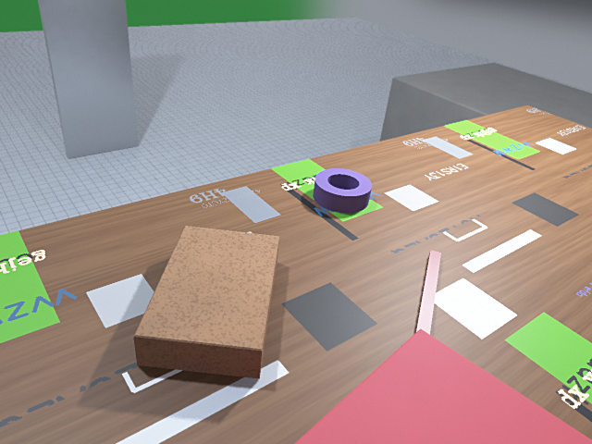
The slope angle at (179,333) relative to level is 0 deg.
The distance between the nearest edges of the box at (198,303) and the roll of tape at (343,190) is 100 mm.
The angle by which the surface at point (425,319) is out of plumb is 90 deg.
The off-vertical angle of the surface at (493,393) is 90 deg.
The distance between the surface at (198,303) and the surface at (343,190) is 208 mm.
